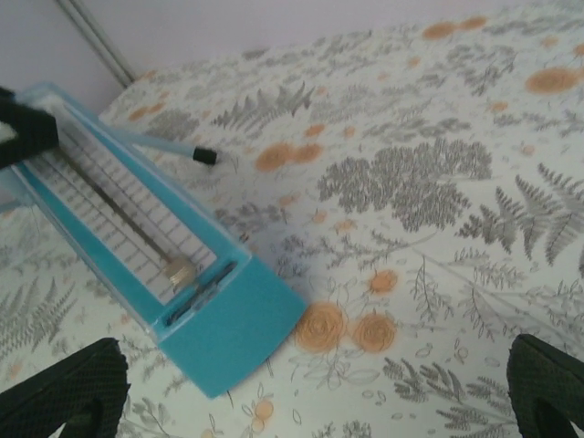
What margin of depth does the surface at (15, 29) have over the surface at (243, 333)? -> 44.5 cm
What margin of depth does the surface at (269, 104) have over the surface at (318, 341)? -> 25.3 cm
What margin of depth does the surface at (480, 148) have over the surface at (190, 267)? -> 10.8 cm
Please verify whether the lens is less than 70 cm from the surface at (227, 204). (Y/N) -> Y
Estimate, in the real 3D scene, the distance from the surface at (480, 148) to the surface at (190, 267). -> 25.8 cm
